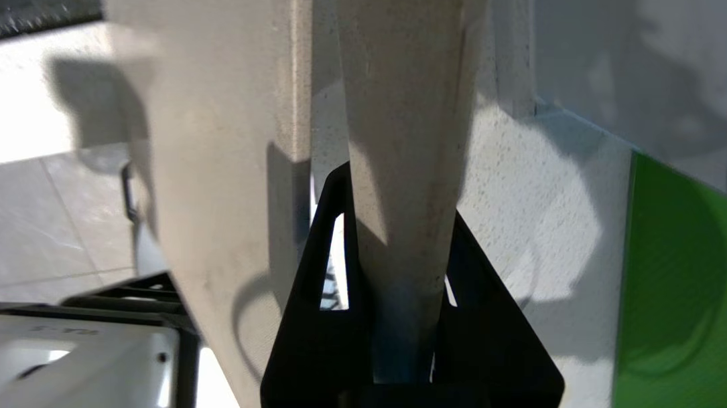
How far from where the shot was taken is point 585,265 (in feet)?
1.376

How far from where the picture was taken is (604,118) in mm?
235

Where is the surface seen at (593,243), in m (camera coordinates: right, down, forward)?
(0.218, 0.037, 0.417)

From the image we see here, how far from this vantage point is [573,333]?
0.437 metres

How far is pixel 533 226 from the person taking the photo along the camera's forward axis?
41.9 cm

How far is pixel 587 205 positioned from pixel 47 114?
19.12 inches

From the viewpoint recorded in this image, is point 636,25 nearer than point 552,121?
Yes

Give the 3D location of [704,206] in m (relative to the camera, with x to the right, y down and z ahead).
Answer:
(0.296, 0.002, 0.385)

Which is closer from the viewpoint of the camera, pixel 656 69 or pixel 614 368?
pixel 656 69

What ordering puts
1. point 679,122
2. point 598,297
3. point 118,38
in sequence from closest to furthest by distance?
point 679,122 → point 118,38 → point 598,297

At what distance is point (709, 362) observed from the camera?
0.443 meters

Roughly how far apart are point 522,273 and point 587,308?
2.79 inches

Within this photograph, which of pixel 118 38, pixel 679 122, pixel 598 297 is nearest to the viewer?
pixel 679 122

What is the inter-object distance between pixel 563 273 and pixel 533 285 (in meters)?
0.030

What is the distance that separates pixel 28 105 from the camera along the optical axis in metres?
0.340

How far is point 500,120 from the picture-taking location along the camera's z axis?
1.252 ft

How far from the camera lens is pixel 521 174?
40.1 cm

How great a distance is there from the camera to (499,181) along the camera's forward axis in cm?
40.2

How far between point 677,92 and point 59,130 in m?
0.423

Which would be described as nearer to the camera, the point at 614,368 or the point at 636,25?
the point at 636,25

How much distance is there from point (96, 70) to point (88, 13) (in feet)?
0.145

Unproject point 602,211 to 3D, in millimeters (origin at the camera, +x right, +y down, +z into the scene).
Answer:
(226, 7, 418)

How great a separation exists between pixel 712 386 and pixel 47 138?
0.677m
